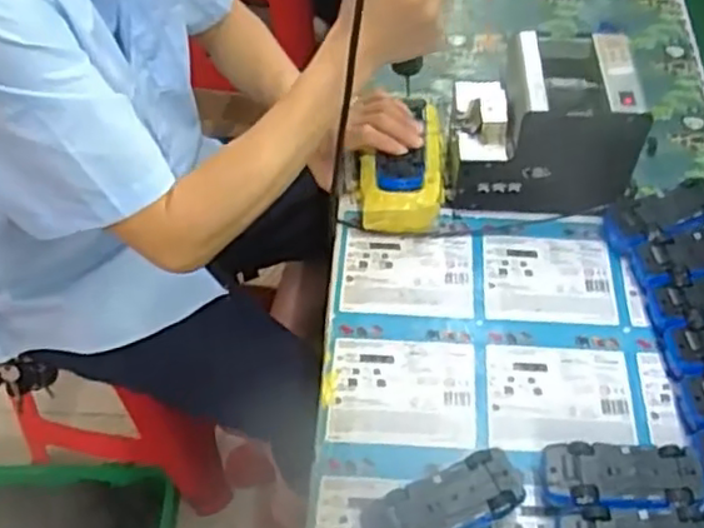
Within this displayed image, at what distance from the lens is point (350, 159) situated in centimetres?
85.1

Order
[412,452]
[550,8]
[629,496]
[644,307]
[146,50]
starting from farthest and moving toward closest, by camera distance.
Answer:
[550,8] → [146,50] → [644,307] → [412,452] → [629,496]

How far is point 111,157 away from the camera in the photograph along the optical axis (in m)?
0.67

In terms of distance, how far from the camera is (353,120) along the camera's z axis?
806 mm

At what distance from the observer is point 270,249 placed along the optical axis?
1.13 meters

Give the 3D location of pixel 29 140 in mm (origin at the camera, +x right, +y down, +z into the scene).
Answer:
(-267, -101, 656)

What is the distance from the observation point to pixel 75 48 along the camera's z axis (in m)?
0.66

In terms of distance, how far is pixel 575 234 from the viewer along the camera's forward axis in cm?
79.9

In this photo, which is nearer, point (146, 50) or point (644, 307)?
point (644, 307)

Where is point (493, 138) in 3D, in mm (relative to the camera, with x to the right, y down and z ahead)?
(144, -128, 770)

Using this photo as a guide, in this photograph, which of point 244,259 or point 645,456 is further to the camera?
point 244,259

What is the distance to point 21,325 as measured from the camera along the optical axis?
895 millimetres

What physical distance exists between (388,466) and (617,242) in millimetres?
334

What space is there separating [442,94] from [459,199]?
18.2 centimetres

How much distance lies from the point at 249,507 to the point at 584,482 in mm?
860

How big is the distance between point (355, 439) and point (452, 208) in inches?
11.28

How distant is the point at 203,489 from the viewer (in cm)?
129.8

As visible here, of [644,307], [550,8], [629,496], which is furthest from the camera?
[550,8]

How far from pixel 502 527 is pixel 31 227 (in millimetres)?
508

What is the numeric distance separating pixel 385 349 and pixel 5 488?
939 millimetres

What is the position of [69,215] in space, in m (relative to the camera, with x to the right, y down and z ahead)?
(-0.252, -0.043, 0.702)

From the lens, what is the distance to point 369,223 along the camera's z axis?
795 millimetres
